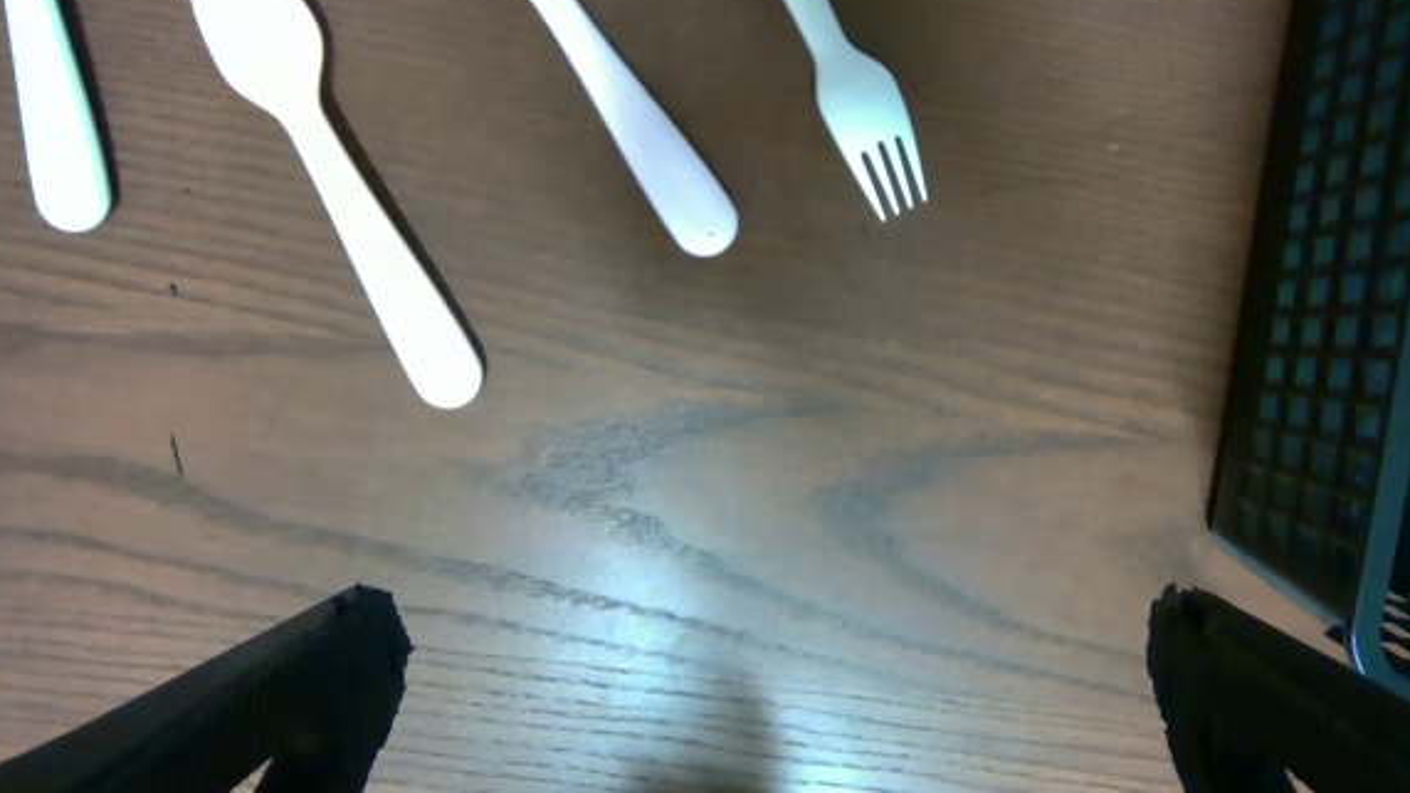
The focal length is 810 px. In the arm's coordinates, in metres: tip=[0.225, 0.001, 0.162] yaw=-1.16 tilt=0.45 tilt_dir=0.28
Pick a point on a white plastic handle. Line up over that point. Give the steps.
White plastic handle: at (430, 344)
Spot straight below the gripper: (734, 446)
Gap right in the picture ≈ -0.100 m
Gap up in the picture ≈ 0.034 m
Picture right, in the arm's axes = (cos(yaw), sin(yaw)) = (cos(-1.16), sin(-1.16)) = (0.399, -0.917)
Picture up, in the arm's axes = (-sin(yaw), cos(yaw)) = (0.917, 0.399)
Move = gap right · picture right + gap up · picture up = -0.100 · (0.399, -0.917) + 0.034 · (0.917, 0.399) = (-0.009, 0.105) m
New position = tip + move = (0.225, 0.001) + (-0.009, 0.105) = (0.216, 0.106) m
Length of the move = √((-0.009)² + 0.105²) = 0.105 m
Lined up before moving (within 0.02 m)? 0.105 ≥ 0.02, so no
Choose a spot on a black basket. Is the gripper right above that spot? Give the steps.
Black basket: at (1386, 448)
Spot straight below the gripper: (734, 446)
Gap right in the picture ≈ 0.158 m
Gap up in the picture ≈ 0.011 m
Picture right, in the arm's axes = (cos(yaw), sin(yaw)) = (cos(-1.16), sin(-1.16)) = (0.399, -0.917)
Picture up, in the arm's axes = (-sin(yaw), cos(yaw)) = (0.917, 0.399)
Move = gap right · picture right + gap up · picture up = 0.158 · (0.399, -0.917) + 0.011 · (0.917, 0.399) = (0.073, -0.140) m
New position = tip + move = (0.225, 0.001) + (0.073, -0.140) = (0.298, -0.139) m
Length of the move = √(0.073² + (-0.140)²) = 0.158 m
Lined up (within 0.02 m)? 0.158 ≥ 0.02, so no
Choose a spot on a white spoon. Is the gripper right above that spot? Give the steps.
White spoon: at (250, 11)
Spot straight below the gripper: (734, 446)
Gap right in the picture ≈ -0.157 m
Gap up in the picture ≈ 0.140 m
Picture right, in the arm's axes = (cos(yaw), sin(yaw)) = (cos(-1.16), sin(-1.16)) = (0.399, -0.917)
Picture up, in the arm's axes = (-sin(yaw), cos(yaw)) = (0.917, 0.399)
Move = gap right · picture right + gap up · picture up = -0.157 · (0.399, -0.917) + 0.140 · (0.917, 0.399) = (0.066, 0.200) m
New position = tip + move = (0.225, 0.001) + (0.066, 0.200) = (0.291, 0.201) m
Length of the move = √(0.066² + 0.200²) = 0.211 m
Lined up (within 0.02 m)? 0.211 ≥ 0.02, so no
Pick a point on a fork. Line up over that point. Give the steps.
Fork: at (858, 100)
Spot straight below the gripper: (734, 446)
Gap right in the picture ≈ 0.039 m
Gap up in the picture ≈ 0.114 m
Picture right, in the arm's axes = (cos(yaw), sin(yaw)) = (cos(-1.16), sin(-1.16)) = (0.399, -0.917)
Picture up, in the arm's axes = (-sin(yaw), cos(yaw)) = (0.917, 0.399)
Move = gap right · picture right + gap up · picture up = 0.039 · (0.399, -0.917) + 0.114 · (0.917, 0.399) = (0.120, 0.010) m
New position = tip + move = (0.225, 0.001) + (0.120, 0.010) = (0.345, 0.011) m
Length of the move = √(0.120² + 0.010²) = 0.120 m
Lined up before moving (within 0.02 m)? 0.120 ≥ 0.02, so no
